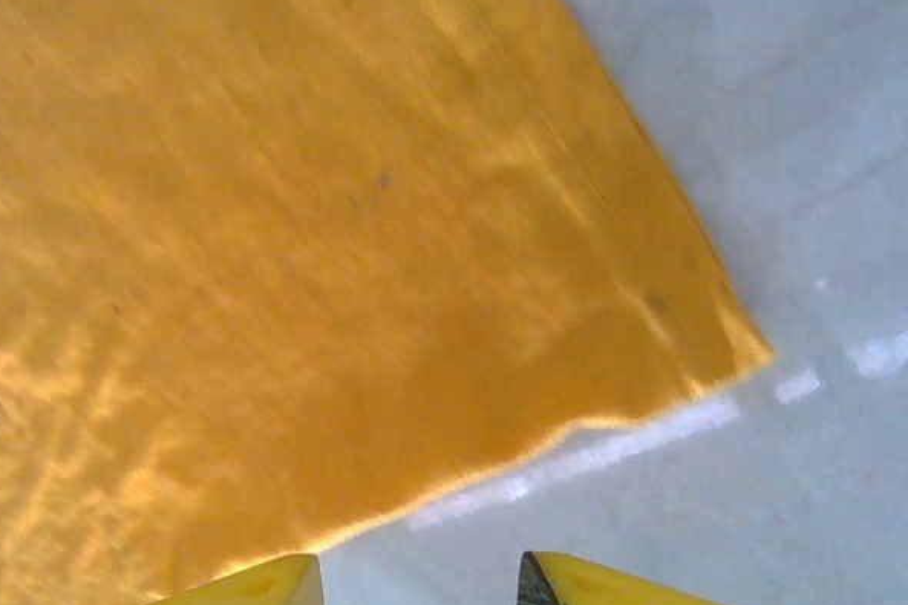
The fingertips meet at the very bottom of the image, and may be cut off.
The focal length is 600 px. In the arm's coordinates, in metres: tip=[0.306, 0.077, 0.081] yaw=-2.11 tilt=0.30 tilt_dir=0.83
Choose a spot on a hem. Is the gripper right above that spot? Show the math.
Hem: at (709, 363)
Spot straight below the gripper: (498, 389)
Error right in the image ≈ 0.048 m
Error up in the image ≈ 0.013 m
Image right, in the arm's axes = (cos(yaw), sin(yaw)) = (cos(-2.11), sin(-2.11)) = (-0.513, -0.858)
Image up, in the arm's axes = (-sin(yaw), cos(yaw)) = (0.858, -0.513)
Move = error right × image right + error up × image up = 0.048 × (-0.513, -0.858) + 0.013 × (0.858, -0.513) = (-0.013, -0.048) m
Goal = tip + move = (0.306, 0.077) + (-0.013, -0.048) = (0.293, 0.029) m
Length of the move = √((-0.013)² + (-0.048)²) = 0.050 m
Lined up (within 0.02 m)? 0.050 ≥ 0.02, so no
